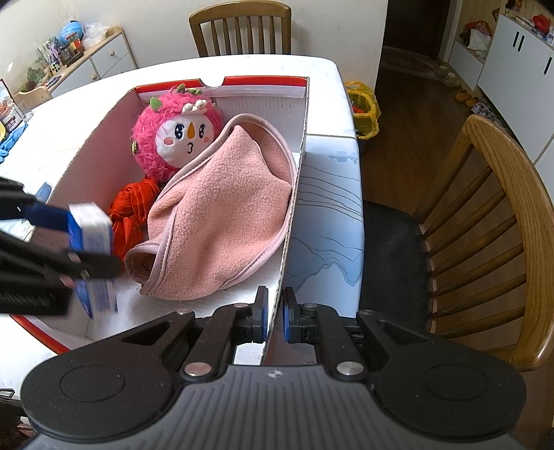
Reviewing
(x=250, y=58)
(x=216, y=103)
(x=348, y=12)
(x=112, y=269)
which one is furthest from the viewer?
(x=348, y=12)

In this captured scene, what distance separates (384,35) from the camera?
189.4 centimetres

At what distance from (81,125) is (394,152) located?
4.570 ft

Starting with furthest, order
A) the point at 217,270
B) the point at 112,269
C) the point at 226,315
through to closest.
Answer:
1. the point at 217,270
2. the point at 112,269
3. the point at 226,315

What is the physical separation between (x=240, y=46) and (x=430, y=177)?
1.145 metres

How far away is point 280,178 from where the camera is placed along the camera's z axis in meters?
0.234

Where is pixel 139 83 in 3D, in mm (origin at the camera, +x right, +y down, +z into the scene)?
(-310, -332, 462)

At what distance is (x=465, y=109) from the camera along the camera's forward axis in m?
1.530

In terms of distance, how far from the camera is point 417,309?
19.67 inches

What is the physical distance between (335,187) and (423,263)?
422 mm

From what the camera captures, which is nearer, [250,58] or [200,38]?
[250,58]

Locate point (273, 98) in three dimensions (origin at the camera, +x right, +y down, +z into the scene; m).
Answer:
(-0.002, -0.130, 0.234)

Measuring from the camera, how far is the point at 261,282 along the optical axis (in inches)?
8.72

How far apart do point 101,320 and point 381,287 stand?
526 millimetres

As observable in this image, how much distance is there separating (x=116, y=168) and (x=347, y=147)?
27.8 centimetres

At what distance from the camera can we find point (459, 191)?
3.656 feet

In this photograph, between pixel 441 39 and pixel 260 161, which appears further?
pixel 441 39

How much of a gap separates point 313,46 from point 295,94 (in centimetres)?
104.8

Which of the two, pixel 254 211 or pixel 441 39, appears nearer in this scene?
pixel 254 211

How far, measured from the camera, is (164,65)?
1.619 feet

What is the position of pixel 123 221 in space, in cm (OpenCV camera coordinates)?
(-15.4, -0.8, 23.2)

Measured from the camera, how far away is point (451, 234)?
470mm

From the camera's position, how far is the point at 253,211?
20.5 cm
